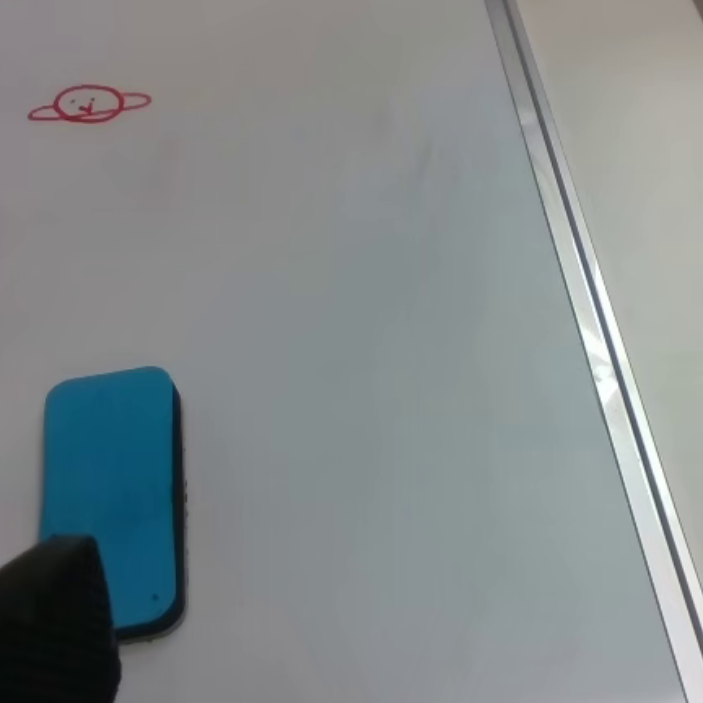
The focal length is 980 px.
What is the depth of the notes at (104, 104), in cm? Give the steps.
True size ≈ 5.8 cm
Edges: (51, 104), (148, 104)
Size in pixels = 148 - 51 = 97 px
Depth = focal length · true size / size in pixels = 980 · 5.8 / 97 = 58.6 cm
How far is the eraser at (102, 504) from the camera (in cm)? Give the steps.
True size ≈ 5.6 cm
Edges: (41, 504), (184, 504)
Size in pixels = 184 - 41 = 143 px
Depth = focal length · true size / size in pixels = 980 · 5.6 / 143 = 38.4 cm
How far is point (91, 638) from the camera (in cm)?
11.3
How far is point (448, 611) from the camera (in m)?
0.38
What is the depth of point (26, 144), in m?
0.56
